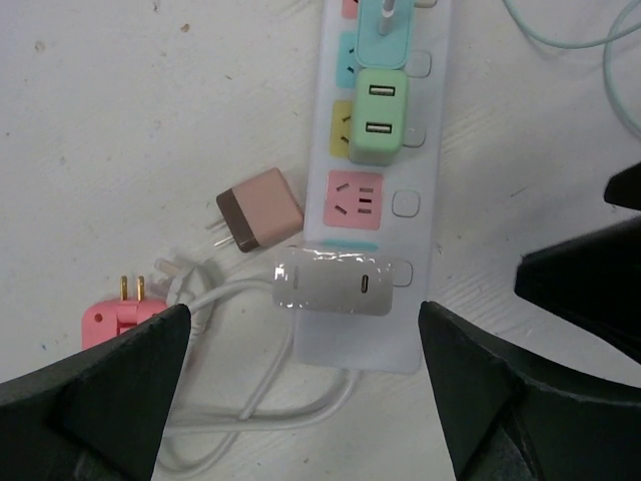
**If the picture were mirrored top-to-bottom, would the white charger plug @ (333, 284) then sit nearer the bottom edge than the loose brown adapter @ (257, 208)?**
no

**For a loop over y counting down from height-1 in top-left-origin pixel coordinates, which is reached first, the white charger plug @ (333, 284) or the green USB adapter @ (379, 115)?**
the white charger plug

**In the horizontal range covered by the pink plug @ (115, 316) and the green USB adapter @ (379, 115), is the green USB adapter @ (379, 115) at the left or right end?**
right

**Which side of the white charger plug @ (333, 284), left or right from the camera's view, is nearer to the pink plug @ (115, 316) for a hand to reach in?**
left

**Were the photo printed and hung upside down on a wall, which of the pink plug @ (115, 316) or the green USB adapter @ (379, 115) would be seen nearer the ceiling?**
the pink plug

